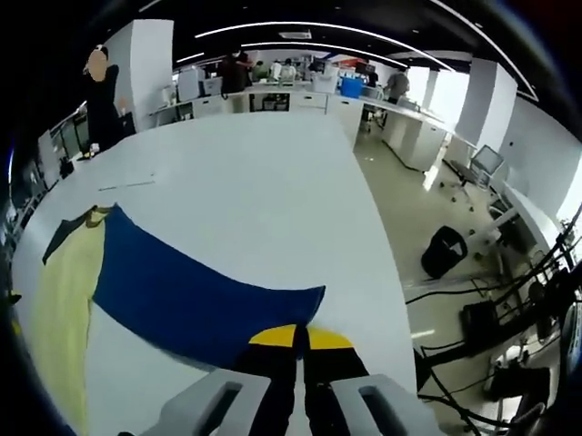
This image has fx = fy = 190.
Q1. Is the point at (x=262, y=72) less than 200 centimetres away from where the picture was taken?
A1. no

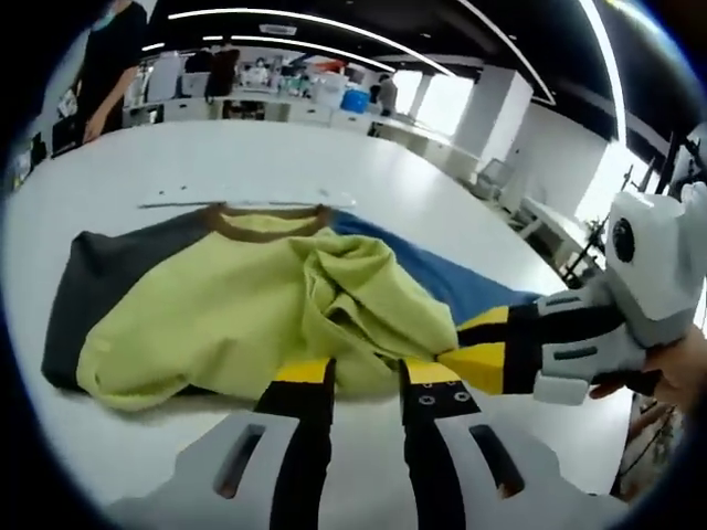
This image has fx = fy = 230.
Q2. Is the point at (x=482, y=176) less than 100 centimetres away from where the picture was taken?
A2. no

